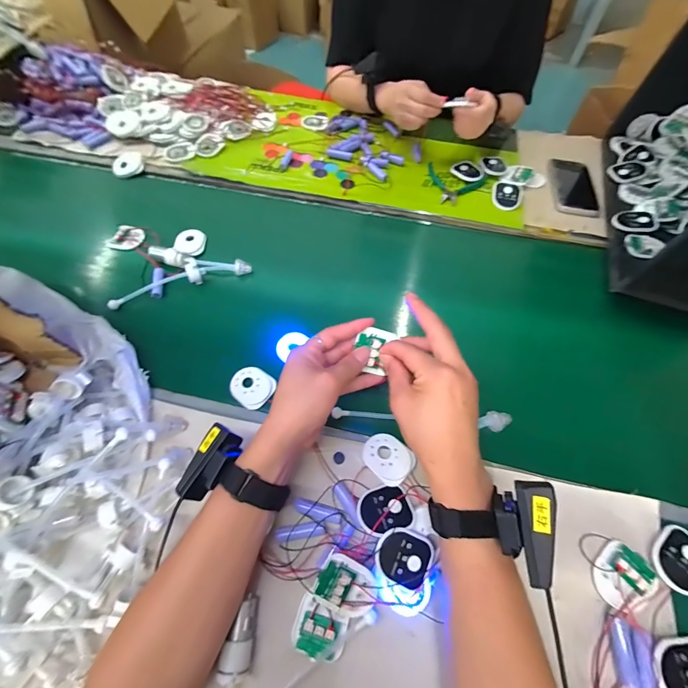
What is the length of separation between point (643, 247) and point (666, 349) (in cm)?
37.0

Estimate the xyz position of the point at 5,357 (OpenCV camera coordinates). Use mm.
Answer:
(-379, 15, 375)

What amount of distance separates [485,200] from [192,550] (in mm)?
671

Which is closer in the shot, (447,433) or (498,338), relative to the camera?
(447,433)

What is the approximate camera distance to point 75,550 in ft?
1.14

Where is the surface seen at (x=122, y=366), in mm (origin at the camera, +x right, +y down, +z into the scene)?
(-269, 27, 407)

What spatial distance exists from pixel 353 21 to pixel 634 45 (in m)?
1.51

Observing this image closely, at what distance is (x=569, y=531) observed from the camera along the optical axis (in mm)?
359

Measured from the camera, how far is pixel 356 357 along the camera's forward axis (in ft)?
1.16

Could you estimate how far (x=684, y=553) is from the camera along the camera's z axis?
1.111 feet

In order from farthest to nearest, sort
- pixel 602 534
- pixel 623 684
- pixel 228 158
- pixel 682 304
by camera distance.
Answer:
pixel 228 158 > pixel 682 304 > pixel 602 534 > pixel 623 684

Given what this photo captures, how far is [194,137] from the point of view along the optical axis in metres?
0.70

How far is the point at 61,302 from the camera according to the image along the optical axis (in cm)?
46.4

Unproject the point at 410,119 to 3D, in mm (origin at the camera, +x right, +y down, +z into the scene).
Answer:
(124, -421, 626)

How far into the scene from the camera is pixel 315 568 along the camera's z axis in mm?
336

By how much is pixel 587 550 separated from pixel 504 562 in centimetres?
15.8

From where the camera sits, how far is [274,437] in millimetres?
304

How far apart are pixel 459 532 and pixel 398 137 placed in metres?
0.76

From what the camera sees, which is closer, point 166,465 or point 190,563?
point 190,563

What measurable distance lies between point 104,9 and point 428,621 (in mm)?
1731

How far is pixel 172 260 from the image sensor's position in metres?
0.53

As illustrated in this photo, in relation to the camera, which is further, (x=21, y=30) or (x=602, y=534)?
(x=21, y=30)

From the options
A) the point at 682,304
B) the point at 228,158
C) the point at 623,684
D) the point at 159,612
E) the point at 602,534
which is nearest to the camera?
the point at 159,612
